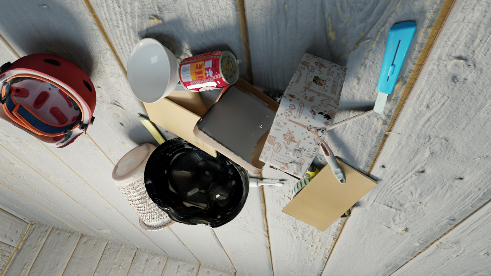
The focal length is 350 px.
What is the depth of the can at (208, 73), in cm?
64.1
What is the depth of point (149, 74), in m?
0.638
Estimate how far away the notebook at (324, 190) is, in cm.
91.7
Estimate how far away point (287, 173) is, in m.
0.939
